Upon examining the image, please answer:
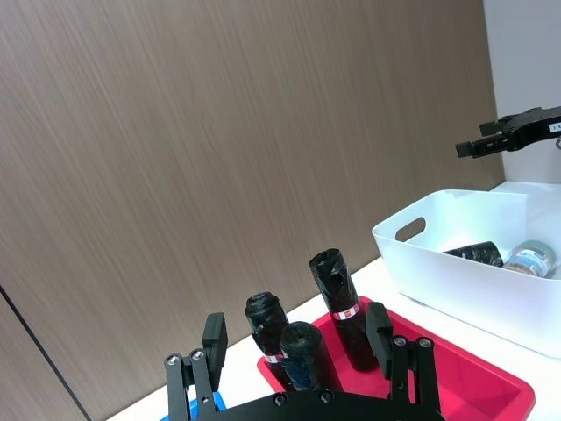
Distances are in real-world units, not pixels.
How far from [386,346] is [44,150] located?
0.478 meters

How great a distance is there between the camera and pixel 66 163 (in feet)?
1.502

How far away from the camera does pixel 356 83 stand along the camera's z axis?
2.082 feet

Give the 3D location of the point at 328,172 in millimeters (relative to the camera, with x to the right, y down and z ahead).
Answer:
(86, -60, 635)

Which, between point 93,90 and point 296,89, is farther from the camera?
point 296,89

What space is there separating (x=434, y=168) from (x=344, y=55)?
1.043 ft

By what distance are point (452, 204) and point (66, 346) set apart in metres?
0.664

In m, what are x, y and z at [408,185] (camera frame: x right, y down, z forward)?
(0.267, -0.041, 0.723)

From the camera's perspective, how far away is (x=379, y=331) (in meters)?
0.167

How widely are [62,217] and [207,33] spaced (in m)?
0.333

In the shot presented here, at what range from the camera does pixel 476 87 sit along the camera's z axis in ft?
2.503

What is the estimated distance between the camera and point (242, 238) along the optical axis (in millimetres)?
579

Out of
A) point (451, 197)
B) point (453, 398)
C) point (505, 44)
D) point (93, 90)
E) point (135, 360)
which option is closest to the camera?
point (453, 398)

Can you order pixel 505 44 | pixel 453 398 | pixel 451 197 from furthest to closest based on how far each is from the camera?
pixel 505 44 > pixel 451 197 > pixel 453 398

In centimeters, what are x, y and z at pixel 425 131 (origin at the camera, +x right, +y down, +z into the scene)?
(30.2, -15.5, 72.1)

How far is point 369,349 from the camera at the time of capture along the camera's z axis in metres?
0.434

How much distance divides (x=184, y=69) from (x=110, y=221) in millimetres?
245

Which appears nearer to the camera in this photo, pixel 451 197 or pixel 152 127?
pixel 152 127

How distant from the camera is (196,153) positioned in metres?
0.529

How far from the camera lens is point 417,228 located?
731 millimetres

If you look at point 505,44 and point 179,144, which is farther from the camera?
point 505,44

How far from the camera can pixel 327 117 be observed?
0.619 metres

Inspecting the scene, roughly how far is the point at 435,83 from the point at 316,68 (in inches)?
11.18
